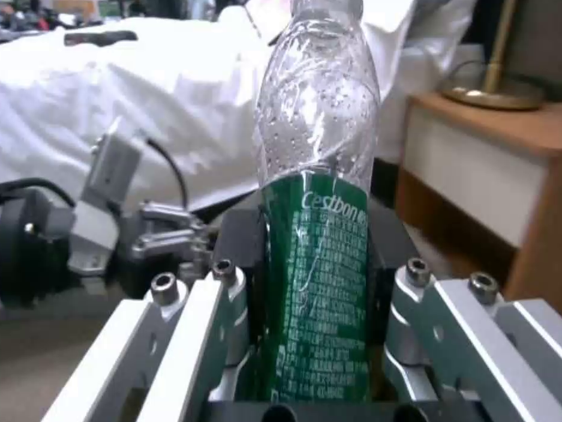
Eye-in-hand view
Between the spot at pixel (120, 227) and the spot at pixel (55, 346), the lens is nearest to the spot at pixel (120, 227).
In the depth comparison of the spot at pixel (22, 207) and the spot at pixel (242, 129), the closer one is the spot at pixel (22, 207).
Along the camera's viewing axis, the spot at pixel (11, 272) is 22.4 cm out.
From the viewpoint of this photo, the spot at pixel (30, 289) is 23.5 cm away.
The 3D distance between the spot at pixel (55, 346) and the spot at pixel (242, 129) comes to 61.6 cm.
